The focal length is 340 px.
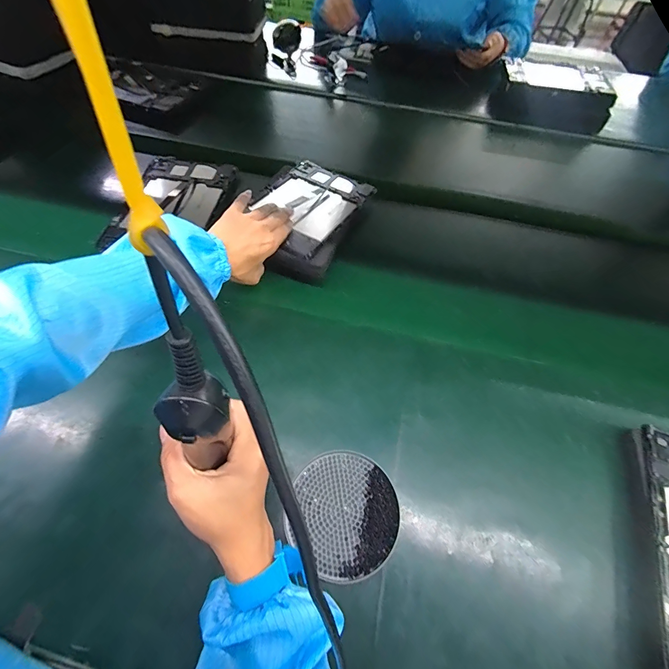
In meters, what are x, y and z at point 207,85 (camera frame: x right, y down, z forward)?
(-0.292, -0.572, 0.772)

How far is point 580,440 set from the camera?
37.8cm

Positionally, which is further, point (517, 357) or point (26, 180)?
point (26, 180)

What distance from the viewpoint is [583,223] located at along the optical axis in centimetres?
57.8

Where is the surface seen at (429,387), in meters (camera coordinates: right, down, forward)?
(0.116, 0.064, 0.410)

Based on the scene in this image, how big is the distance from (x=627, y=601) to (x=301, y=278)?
48.2 cm

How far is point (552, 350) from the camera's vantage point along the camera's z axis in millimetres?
455

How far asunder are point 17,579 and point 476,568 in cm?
42.3

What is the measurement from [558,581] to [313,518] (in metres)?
0.234

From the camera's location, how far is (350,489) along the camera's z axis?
347 mm

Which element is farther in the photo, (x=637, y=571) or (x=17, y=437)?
(x=17, y=437)

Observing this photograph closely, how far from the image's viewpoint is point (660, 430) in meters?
0.376

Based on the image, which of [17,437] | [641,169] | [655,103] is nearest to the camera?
[17,437]

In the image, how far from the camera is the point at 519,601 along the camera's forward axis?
0.310 meters

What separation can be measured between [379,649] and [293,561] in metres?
0.121

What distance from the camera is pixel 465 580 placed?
12.48 inches

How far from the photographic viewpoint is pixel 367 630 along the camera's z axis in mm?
299

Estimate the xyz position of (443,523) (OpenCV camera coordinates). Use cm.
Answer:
(11.1, 19.3, 34.4)

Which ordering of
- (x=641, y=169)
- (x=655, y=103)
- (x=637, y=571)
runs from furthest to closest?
1. (x=655, y=103)
2. (x=641, y=169)
3. (x=637, y=571)

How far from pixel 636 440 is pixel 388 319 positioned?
0.308m

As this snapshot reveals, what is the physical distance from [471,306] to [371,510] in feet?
1.026

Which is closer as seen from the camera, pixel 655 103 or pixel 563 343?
pixel 563 343

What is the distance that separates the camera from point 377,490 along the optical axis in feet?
1.127
